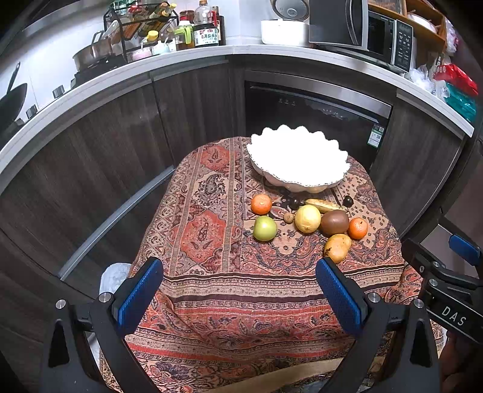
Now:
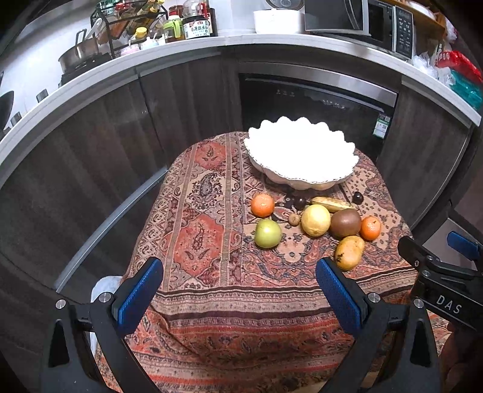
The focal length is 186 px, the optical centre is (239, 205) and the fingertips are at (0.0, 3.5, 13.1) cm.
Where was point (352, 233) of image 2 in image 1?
[340, 231]
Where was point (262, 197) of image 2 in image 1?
[261, 197]
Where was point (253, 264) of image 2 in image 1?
[251, 255]
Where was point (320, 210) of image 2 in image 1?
[312, 210]
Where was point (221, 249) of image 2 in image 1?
[223, 241]
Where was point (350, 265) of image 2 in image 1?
[337, 259]
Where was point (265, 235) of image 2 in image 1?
[262, 230]
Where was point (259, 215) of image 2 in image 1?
[258, 213]
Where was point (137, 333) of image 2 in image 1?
[145, 312]
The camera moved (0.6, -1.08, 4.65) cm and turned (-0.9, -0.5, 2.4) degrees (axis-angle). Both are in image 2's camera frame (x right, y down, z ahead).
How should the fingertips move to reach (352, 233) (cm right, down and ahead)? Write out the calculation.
Match in image 1: (340, 231)
Lens distortion: too large to triangulate
Depth by eye ≈ 28.5 cm
Right of the camera ≈ 20.4 cm
Down from the camera ≈ 4.9 cm
Offset = (right, down, depth) - fingertips = (20.4, 4.9, 28.5) - (0.0, 3.5, 13.1) = (20.4, 1.4, 15.4) cm
Would closing now pinch that exact spot? no
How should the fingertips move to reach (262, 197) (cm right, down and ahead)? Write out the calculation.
Match in image 1: (261, 197)
Lens distortion: small
Corrected for the turn = (261, 197) rotated by (0.9, 0.5, -2.4) degrees = (262, 193)
Shift in y = 193 - 197 = -4 px, too small to triangulate
Depth by eye ≈ 35.1 cm
Right of the camera ≈ 4.5 cm
Down from the camera ≈ -1.5 cm
Offset = (right, down, depth) - fingertips = (4.5, -1.5, 35.1) - (0.0, 3.5, 13.1) = (4.5, -5.0, 22.0) cm
Would closing now pinch that exact spot? no
